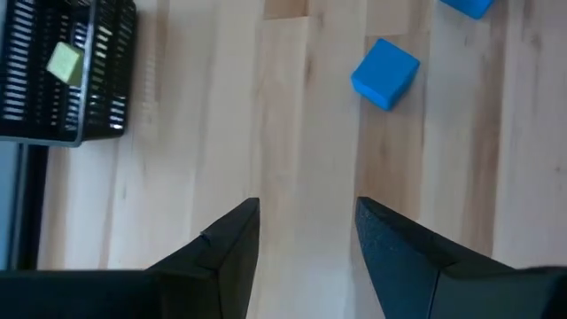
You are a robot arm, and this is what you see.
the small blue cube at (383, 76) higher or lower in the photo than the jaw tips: higher
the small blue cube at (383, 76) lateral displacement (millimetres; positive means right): +49
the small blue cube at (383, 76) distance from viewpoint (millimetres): 175
